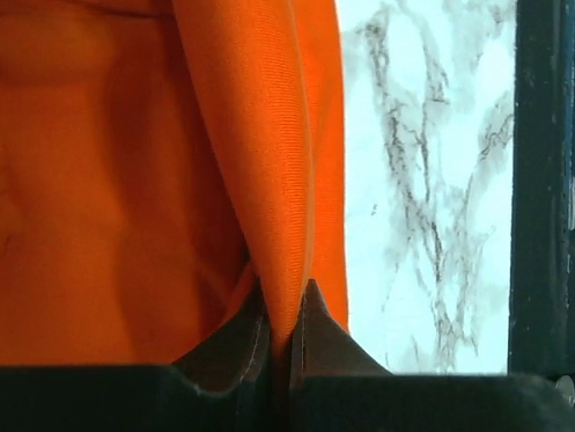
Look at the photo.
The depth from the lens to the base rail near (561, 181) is 29cm.
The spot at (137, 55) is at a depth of 14cm.
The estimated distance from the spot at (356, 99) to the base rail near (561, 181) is 18cm.
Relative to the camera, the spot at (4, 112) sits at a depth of 12cm.
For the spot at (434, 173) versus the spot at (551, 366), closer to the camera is the spot at (434, 173).
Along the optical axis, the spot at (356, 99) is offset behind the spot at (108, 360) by 6cm.
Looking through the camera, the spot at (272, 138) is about 11cm away.
